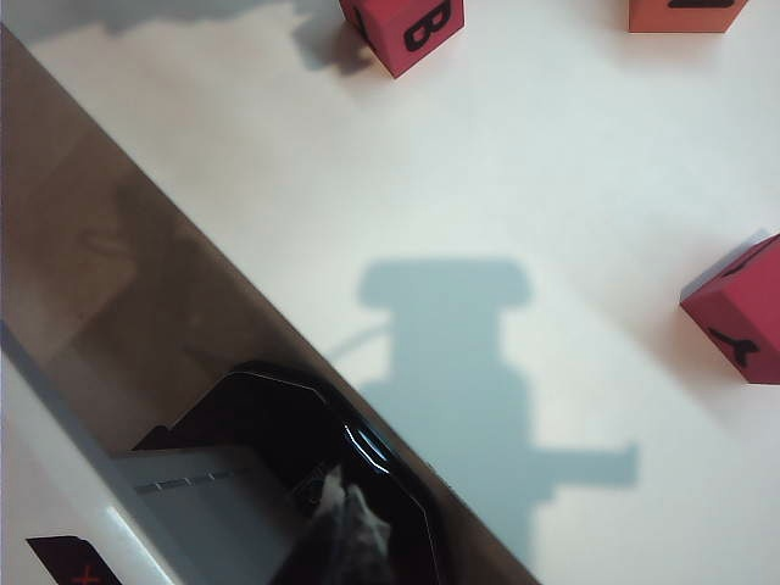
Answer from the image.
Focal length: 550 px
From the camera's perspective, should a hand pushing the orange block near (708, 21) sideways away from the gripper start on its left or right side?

left

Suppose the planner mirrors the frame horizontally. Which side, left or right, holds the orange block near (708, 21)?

left

